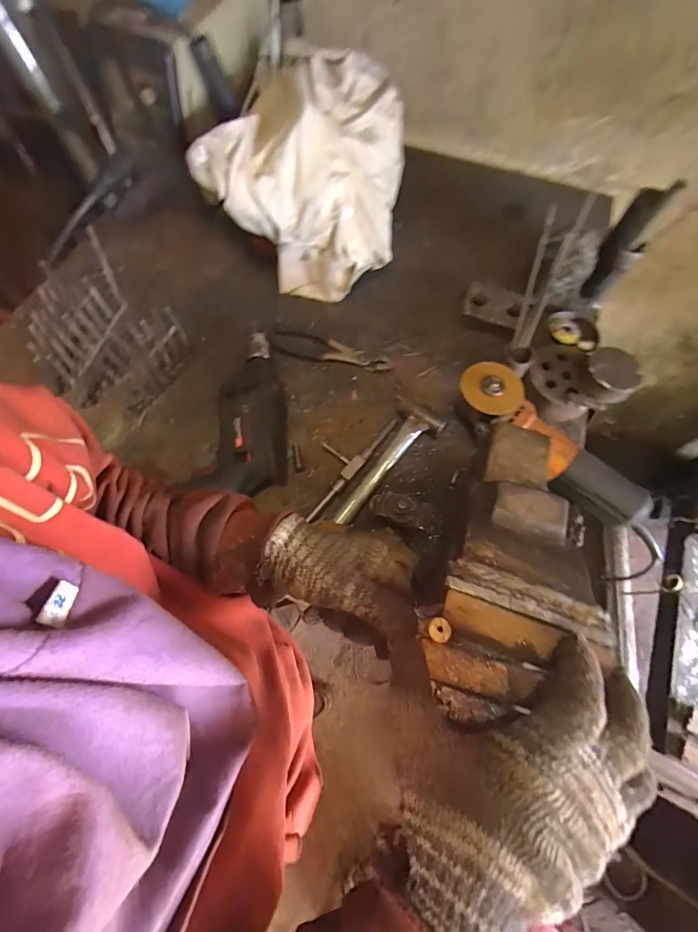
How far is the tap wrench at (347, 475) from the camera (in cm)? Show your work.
Opposite edges: (396, 417), (309, 520)
Physical span across the line of sight ~ 19.2 cm
Span in the image = sqrt((396 - 309)**2 + (520 - 417)**2) = 135 px
Focal length ~ 380 px
Depth = focal length * physical span / span in the image = 380 * 19.2 / 135 = 54.0 cm
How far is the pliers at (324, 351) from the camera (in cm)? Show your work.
Opposite edges: (270, 338), (392, 367)
Physical span across the line of sight ~ 20.4 cm
Span in the image = sqrt((392 - 270)**2 + (367 - 338)**2) = 125 px
Depth = focal length * physical span / span in the image = 380 * 20.4 / 125 = 62.0 cm
